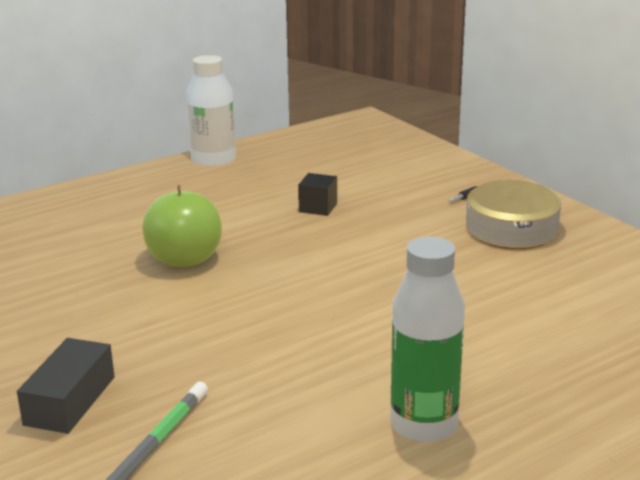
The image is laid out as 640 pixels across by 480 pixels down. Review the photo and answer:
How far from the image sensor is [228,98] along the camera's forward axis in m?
1.093

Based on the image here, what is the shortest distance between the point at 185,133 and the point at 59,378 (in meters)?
0.723

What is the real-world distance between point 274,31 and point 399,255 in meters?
0.584

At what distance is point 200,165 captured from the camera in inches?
43.95

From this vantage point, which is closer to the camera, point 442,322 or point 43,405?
point 442,322

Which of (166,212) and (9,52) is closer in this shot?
(166,212)

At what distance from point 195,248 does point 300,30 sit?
3789 millimetres

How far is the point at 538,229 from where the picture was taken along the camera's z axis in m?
0.922

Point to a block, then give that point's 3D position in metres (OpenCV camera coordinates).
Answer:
(66, 385), at (-0.171, 0.098, 0.701)

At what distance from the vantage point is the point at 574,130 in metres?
1.218

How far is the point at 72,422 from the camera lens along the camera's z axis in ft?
2.307

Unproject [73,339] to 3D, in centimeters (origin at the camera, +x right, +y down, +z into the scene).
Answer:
(-17.9, 7.2, 75.3)

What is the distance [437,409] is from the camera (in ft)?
2.221

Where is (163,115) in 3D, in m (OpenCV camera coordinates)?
(-0.205, -0.163, 1.362)

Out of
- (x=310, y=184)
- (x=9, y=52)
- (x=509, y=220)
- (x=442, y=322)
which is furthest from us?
(x=9, y=52)

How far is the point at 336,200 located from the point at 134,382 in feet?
1.106

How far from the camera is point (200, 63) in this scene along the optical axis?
1075 millimetres

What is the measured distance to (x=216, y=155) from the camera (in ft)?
3.643
